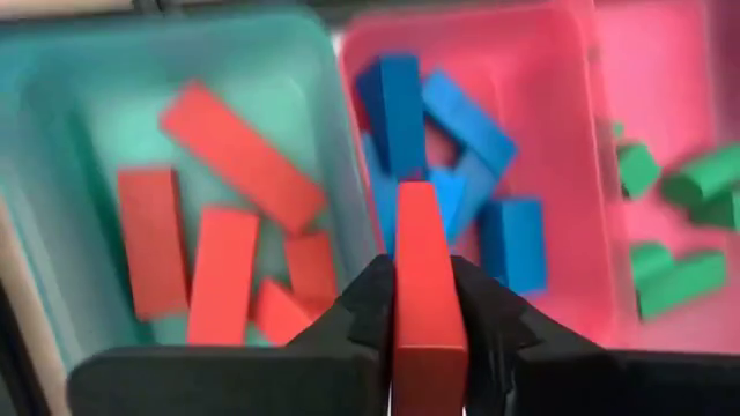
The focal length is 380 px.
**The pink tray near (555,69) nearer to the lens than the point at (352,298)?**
No

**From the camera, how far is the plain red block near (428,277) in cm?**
Roughly 9.0 centimetres

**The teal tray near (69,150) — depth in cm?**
Roughly 17.0 centimetres

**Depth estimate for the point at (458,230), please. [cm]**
Roughly 23.4 centimetres

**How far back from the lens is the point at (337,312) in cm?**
Roughly 7.2 centimetres

